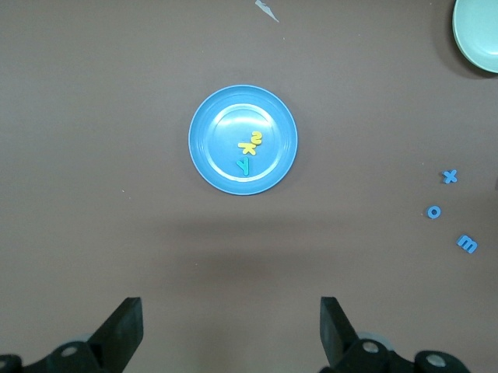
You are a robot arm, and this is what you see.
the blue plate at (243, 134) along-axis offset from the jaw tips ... 409 millimeters
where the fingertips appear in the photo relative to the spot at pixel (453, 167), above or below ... below
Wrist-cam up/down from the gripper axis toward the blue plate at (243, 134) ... up
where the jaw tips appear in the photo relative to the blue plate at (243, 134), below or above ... below
